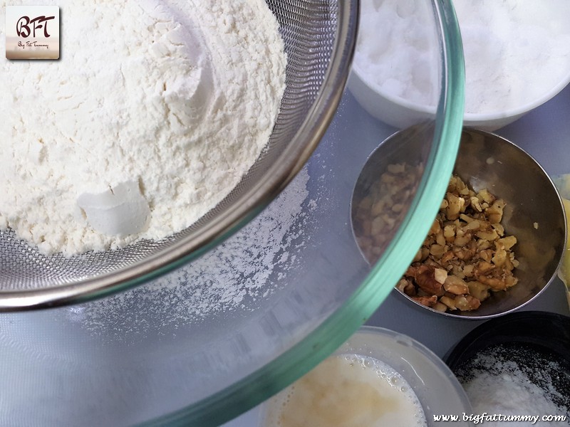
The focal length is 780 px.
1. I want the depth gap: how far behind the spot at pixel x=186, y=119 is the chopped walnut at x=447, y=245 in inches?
3 inches
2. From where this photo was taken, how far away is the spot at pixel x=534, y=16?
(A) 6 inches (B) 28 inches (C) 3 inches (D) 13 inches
(D) 13 inches
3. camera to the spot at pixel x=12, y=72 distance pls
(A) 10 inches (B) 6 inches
(A) 10 inches
